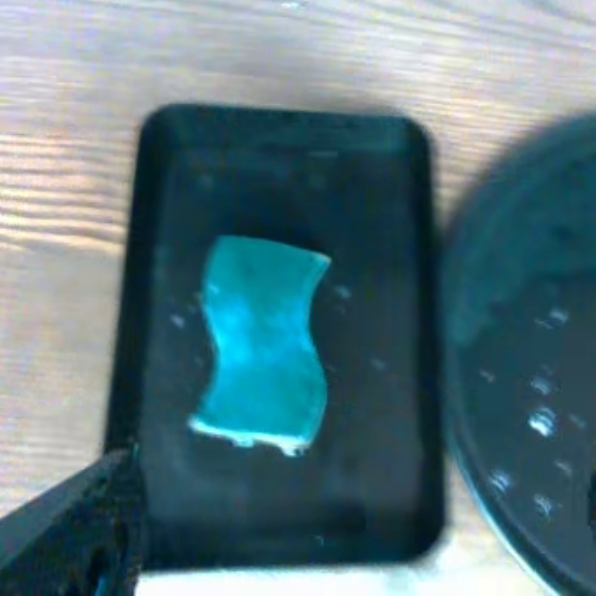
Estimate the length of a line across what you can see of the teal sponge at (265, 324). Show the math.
Actual span ≈ 11.7 cm
Endpoints: (253, 443), (275, 240)
Span in the image = √((275 - 253)² + (443 - 240)²) = 204 px
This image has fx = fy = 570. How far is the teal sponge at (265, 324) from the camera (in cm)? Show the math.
Depth = focal length × actual span / span in the image = 570 × 11.7 / 204 = 32.7 cm
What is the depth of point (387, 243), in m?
0.388
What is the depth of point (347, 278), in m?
0.377
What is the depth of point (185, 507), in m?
0.328
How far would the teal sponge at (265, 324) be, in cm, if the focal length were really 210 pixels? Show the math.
Depth = focal length × actual span / span in the image = 210 × 11.7 / 204 = 12.0 cm
